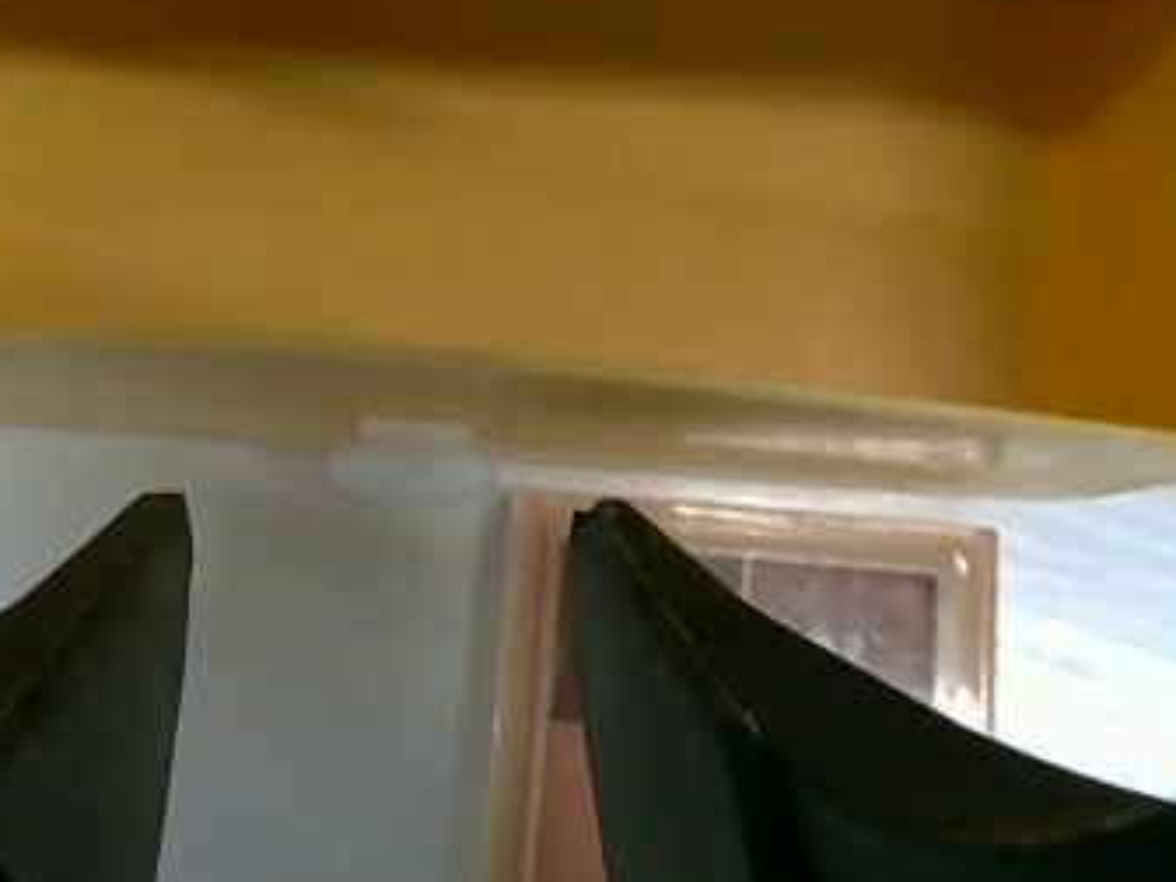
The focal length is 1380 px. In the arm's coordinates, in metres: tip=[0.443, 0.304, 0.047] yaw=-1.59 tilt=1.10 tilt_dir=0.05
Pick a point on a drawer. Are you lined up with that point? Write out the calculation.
Drawer: pixel (894, 204)
Going straight down, the gripper lands at: (433, 565)
Gap right in the picture: about 0.071 m
Gap up in the picture: about 0.052 m
Picture right, in the arm's axes = (cos(yaw), sin(yaw)) = (cos(-1.59), sin(-1.59)) = (-0.019, -1.000)
Picture up, in the arm's axes = (-sin(yaw), cos(yaw)) = (1.000, -0.019)
Move = gap right * picture right + gap up * picture up = 0.071 * (-0.019, -1.000) + 0.052 * (1.000, -0.019) = (0.051, -0.072) m
New position = tip + move = (0.443, 0.304) + (0.051, -0.072) = (0.494, 0.232) m
Distance to move = sqrt(0.051^2 + (-0.072)^2) = 0.088 m
Lined up (within 0.02 m)? 0.088 >= 0.02, so no
